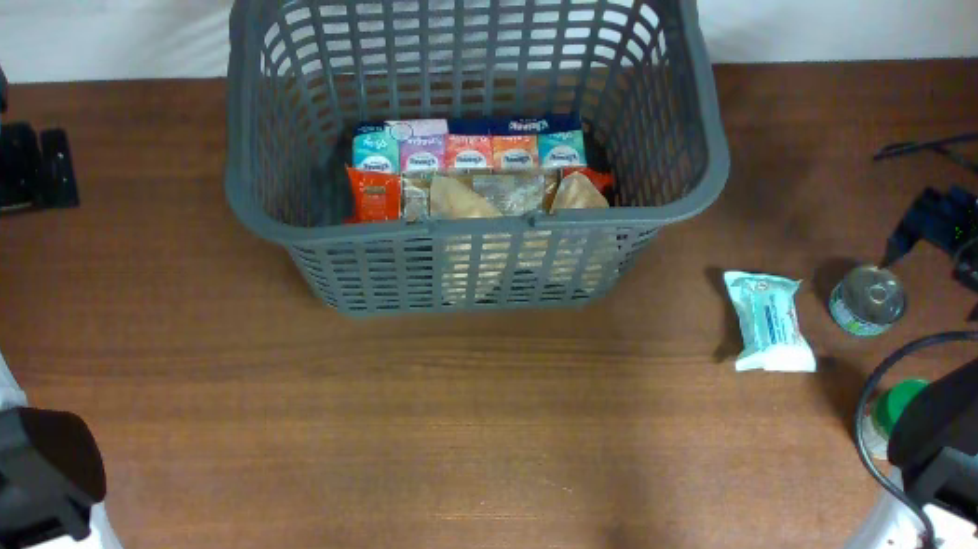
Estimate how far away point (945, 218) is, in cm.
73.7
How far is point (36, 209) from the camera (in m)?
0.690
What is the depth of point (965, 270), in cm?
72.8
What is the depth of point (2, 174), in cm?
66.2
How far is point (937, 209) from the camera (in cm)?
74.0
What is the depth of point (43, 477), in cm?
50.0
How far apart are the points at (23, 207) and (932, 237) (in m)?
0.758
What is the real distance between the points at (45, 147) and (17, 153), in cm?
3.3
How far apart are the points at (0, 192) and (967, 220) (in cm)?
79.6
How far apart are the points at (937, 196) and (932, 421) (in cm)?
31.3
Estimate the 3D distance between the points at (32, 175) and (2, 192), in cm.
2.6
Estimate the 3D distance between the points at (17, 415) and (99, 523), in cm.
13.7
